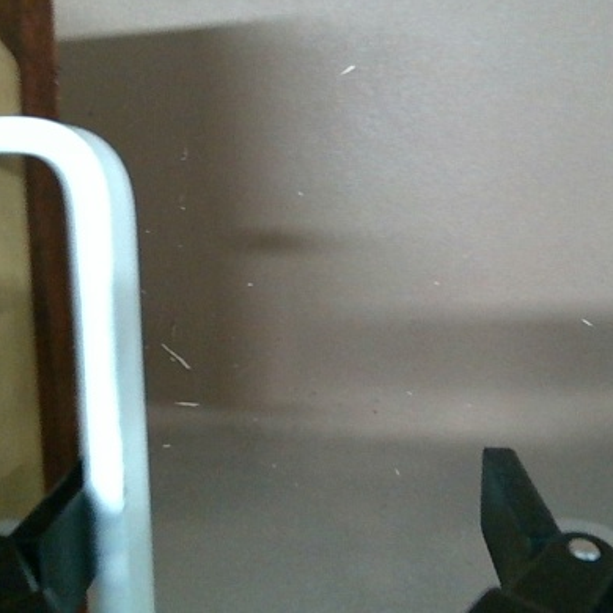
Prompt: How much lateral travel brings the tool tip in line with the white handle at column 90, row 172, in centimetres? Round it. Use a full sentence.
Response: The lateral offset of the white handle at column 90, row 172 from the gripper fingertips is 4 cm left.

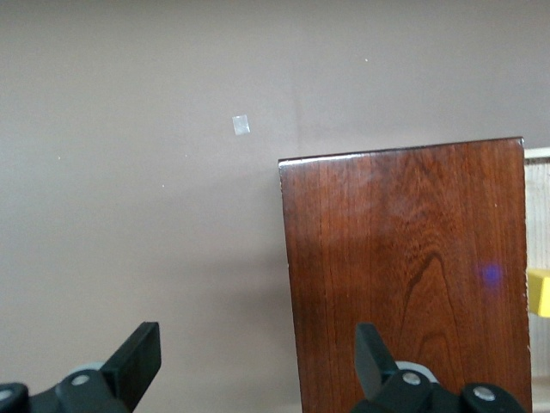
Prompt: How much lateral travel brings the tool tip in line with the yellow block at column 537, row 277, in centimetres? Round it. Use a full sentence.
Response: The lateral offset of the yellow block at column 537, row 277 from the gripper fingertips is 33 cm right.

